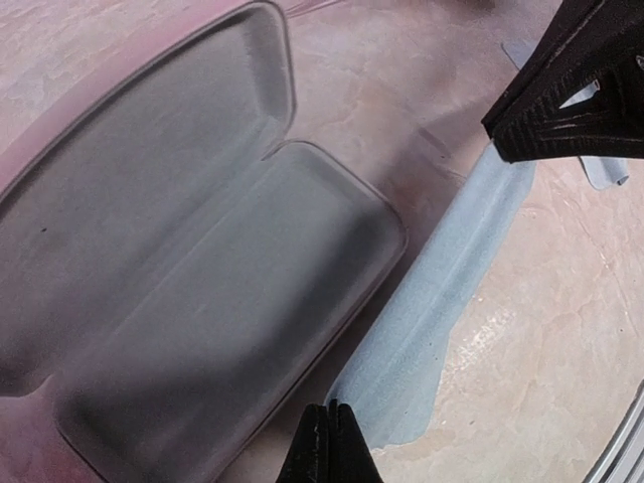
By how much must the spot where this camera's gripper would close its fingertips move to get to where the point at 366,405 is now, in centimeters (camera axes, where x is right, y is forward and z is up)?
(1.3, 1.3, -0.2)

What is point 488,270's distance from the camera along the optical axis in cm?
16.0

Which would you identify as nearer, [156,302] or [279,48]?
[279,48]

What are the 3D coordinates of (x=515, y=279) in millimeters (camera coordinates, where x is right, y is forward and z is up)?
(98, 161, -19)

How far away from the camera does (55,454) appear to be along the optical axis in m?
0.106

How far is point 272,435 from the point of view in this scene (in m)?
0.127

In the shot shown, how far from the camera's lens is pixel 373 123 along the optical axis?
0.172 metres

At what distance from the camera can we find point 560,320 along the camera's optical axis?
6.30 inches

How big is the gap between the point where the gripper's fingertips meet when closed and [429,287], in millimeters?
55

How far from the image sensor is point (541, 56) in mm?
93

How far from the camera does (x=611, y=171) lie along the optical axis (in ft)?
0.646

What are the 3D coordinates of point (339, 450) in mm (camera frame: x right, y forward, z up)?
(4, 69, -46)

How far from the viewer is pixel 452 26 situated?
20.7 cm

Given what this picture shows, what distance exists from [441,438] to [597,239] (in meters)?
0.156

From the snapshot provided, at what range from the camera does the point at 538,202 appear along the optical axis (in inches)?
6.96

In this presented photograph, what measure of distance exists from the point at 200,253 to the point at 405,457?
124 millimetres

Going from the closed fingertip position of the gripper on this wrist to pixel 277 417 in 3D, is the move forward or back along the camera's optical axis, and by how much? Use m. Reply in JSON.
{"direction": "forward", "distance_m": 0.035}

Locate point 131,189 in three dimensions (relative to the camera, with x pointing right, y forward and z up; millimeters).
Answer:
(-65, 108, 18)

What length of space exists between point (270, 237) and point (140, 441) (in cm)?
10.4

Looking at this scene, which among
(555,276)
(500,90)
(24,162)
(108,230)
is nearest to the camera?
(24,162)

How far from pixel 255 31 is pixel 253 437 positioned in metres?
0.147

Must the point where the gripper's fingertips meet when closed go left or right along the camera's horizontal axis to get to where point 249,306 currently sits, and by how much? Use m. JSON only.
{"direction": "left", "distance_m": 0.031}

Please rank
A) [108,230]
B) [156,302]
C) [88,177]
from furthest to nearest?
[156,302]
[108,230]
[88,177]

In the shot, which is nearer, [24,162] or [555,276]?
[24,162]

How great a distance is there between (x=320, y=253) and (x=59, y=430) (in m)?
0.144

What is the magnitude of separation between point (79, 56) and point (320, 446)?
232 mm

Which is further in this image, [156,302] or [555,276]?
[555,276]
